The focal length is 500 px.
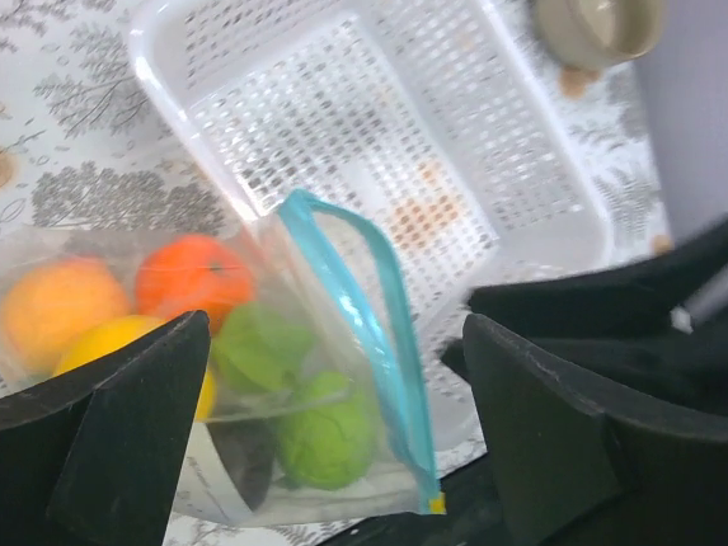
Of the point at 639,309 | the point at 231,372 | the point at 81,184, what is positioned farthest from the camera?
the point at 81,184

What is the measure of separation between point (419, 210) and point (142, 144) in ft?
0.80

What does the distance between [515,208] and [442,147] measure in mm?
90

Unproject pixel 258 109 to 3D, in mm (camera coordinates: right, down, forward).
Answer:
(-86, -133, 401)

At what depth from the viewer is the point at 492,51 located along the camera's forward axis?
40.0 cm

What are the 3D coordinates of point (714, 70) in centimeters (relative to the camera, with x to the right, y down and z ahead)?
(40.9, -23.7, 59.1)

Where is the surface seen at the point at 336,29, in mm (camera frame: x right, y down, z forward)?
(-25, -216, 435)

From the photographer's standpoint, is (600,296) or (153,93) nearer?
(600,296)

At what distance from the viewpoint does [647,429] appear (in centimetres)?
6.7

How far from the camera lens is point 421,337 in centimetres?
45.8

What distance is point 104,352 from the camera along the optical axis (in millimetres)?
233

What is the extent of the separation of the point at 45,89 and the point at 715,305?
0.41m

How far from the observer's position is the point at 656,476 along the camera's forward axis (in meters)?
0.06

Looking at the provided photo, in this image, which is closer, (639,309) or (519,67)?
(639,309)

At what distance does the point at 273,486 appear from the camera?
310 mm

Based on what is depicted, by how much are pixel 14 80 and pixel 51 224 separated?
0.10 meters

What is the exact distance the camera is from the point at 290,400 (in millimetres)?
297

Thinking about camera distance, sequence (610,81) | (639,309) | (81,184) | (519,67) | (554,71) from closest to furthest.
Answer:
(639,309) < (81,184) < (519,67) < (554,71) < (610,81)

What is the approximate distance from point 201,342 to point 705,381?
160 millimetres

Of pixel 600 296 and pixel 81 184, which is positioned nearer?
pixel 600 296

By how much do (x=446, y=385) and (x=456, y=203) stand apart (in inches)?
7.13

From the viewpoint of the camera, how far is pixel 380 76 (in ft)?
1.49

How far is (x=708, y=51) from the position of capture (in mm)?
591
